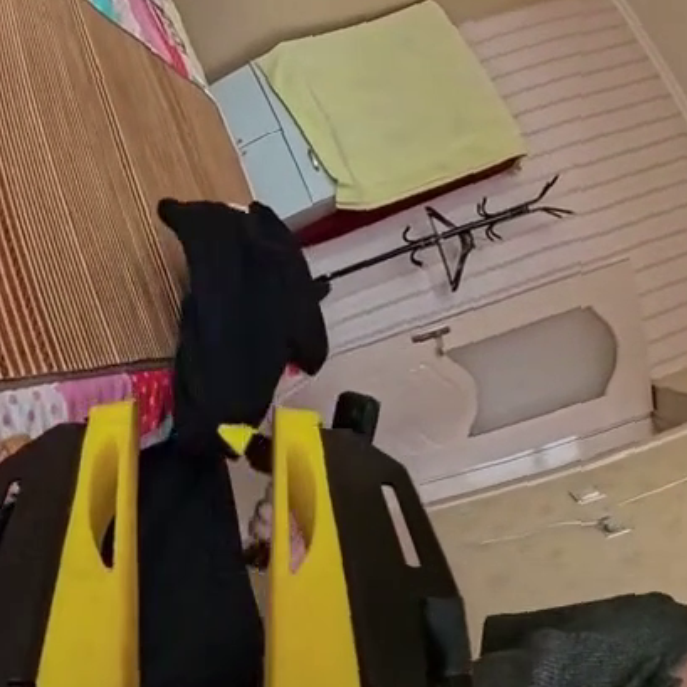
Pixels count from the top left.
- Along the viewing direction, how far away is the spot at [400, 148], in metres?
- The picture puts the spot at [400, 148] at a depth of 2.72 m.
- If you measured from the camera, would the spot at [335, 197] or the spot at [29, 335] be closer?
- Comparing the spot at [335, 197] with the spot at [29, 335], the nearer to the camera is the spot at [29, 335].
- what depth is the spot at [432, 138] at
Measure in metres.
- The distance from the camera to the spot at [432, 138] is 2.73 m.
